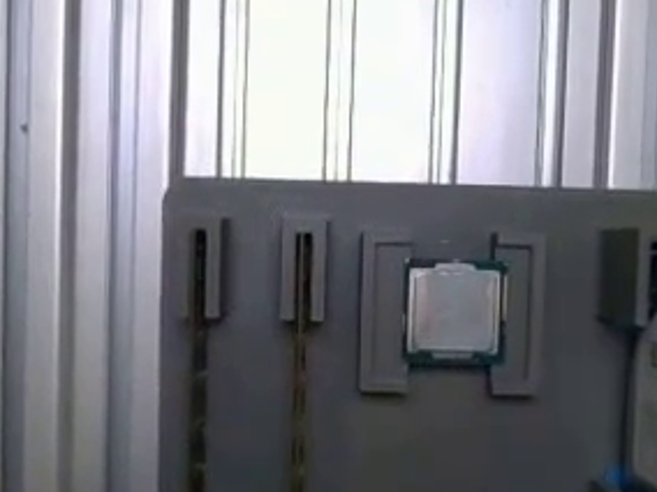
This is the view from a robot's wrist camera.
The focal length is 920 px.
Locate a chip and estimate the distance from the camera (m).
=> <452, 310>, 0.320 m
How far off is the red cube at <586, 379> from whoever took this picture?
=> I can't answer that: there isn't a red cube in the photo.
Can you tell how far the surface at <174, 183> is from the camera?
=> 0.333 m.
Can the camera see the ram right now?
=> Yes.
What depth would a depth sensor at the camera report for the surface at <149, 465>?
=> 0.336 m.
